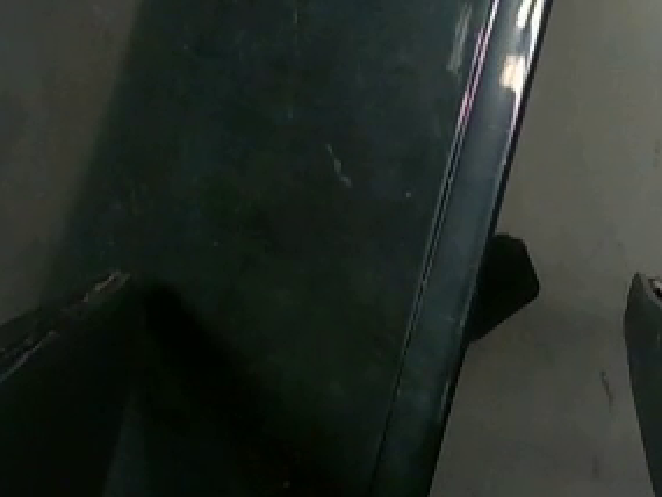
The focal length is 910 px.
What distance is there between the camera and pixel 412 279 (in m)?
0.122

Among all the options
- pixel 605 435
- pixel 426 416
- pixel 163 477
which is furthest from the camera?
pixel 605 435

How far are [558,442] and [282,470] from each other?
55mm

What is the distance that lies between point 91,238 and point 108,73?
0.093ft

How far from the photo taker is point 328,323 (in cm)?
12.9

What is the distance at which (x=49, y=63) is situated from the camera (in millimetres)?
168

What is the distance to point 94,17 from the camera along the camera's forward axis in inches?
6.36

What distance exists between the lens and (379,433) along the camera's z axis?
0.124m

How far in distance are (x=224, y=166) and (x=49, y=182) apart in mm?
41

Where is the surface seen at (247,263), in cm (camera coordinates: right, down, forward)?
(-1.2, 0.2, 13.8)

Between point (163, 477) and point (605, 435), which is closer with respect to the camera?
point (163, 477)

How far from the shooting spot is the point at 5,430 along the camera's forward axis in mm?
107

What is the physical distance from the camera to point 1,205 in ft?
0.569

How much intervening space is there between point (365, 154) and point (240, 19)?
0.108ft

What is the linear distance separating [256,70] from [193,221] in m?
0.026

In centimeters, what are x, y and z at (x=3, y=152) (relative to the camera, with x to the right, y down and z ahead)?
(-6.0, -1.8, 17.4)

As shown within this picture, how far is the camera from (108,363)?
0.139 meters

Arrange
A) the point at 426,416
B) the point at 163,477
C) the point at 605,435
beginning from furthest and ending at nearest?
the point at 605,435
the point at 163,477
the point at 426,416

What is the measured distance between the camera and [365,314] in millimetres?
126

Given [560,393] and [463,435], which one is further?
[560,393]

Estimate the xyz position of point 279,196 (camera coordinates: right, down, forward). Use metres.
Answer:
(-0.007, -0.008, 0.135)

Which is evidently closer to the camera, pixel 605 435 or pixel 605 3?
pixel 605 3

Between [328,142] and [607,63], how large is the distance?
0.044 meters
